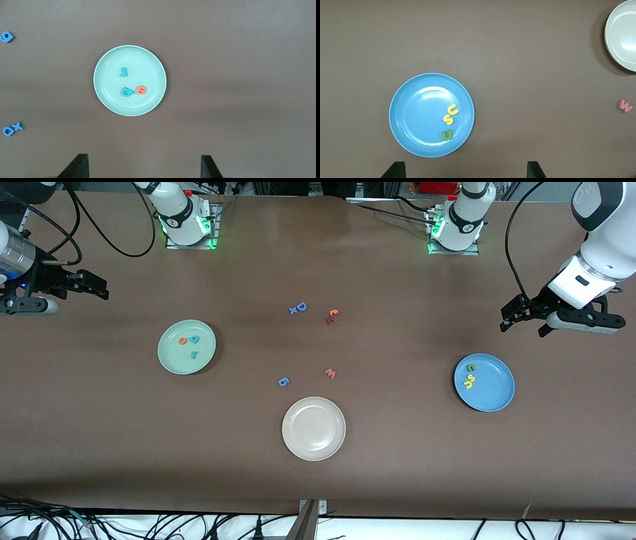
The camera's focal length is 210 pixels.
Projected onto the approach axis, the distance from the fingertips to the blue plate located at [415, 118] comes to 33 cm.
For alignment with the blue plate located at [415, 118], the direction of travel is left.
